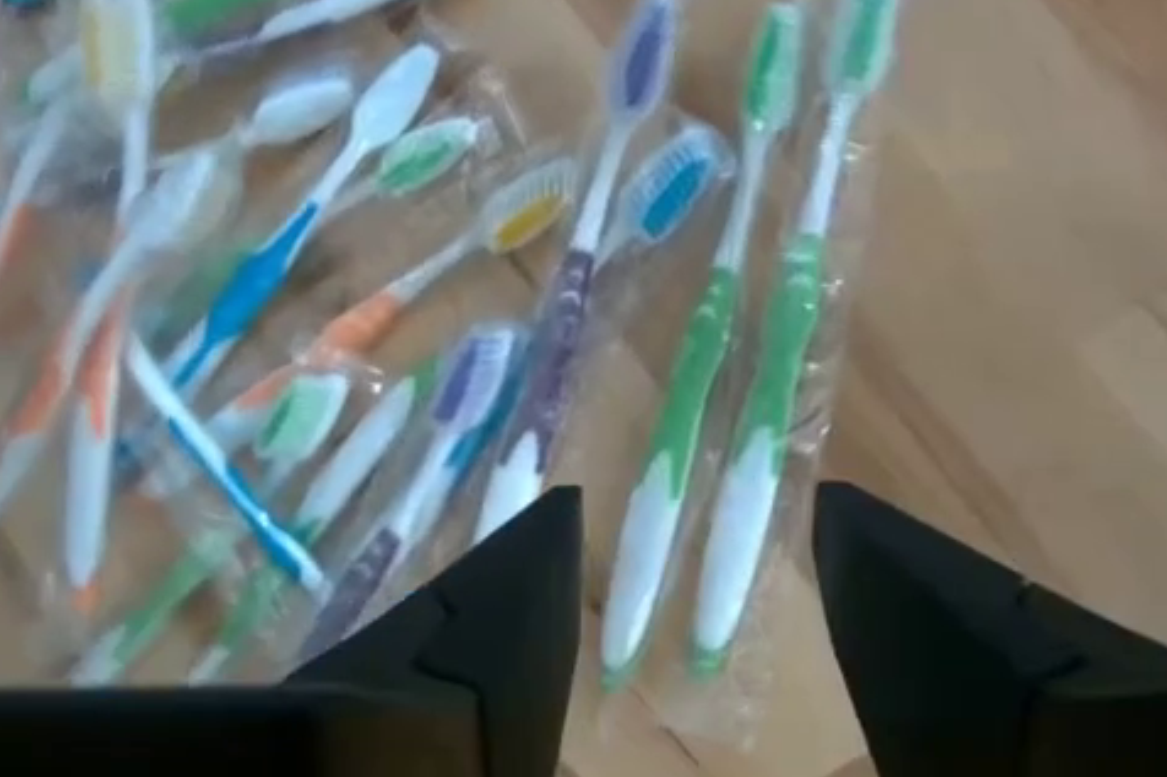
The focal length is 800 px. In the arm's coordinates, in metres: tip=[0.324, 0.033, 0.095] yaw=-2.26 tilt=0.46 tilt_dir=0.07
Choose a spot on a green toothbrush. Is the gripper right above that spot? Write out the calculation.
Green toothbrush: at (650, 533)
Spot straight below the gripper: (802, 435)
Error right in the image ≈ -0.036 m
Error up in the image ≈ -0.024 m
Image right, in the arm's axes = (cos(yaw), sin(yaw)) = (cos(-2.26), sin(-2.26)) = (-0.636, -0.772)
Image up, in the arm's axes = (-sin(yaw), cos(yaw)) = (0.772, -0.636)
Move = error right × image right + error up × image up = -0.036 × (-0.636, -0.772) + (-0.024) × (0.772, -0.636) = (0.004, 0.043) m
Goal = tip + move = (0.324, 0.033) + (0.004, 0.043) = (0.328, 0.076) m
Length of the move = √(0.004² + 0.043²) = 0.043 m
Lined up (within 0.02 m)? 0.043 ≥ 0.02, so no
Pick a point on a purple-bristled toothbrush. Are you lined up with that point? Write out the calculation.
Purple-bristled toothbrush: at (646, 55)
Spot straight below the gripper: (802, 435)
Error right in the image ≈ -0.034 m
Error up in the image ≈ 0.092 m
Image right, in the arm's axes = (cos(yaw), sin(yaw)) = (cos(-2.26), sin(-2.26)) = (-0.636, -0.772)
Image up, in the arm's axes = (-sin(yaw), cos(yaw)) = (0.772, -0.636)
Move = error right × image right + error up × image up = -0.034 × (-0.636, -0.772) + 0.092 × (0.772, -0.636) = (0.093, -0.032) m
Goal = tip + move = (0.324, 0.033) + (0.093, -0.032) = (0.417, 0.001) m
Length of the move = √(0.093² + (-0.032)²) = 0.098 m
Lined up (within 0.02 m)? 0.098 ≥ 0.02, so no
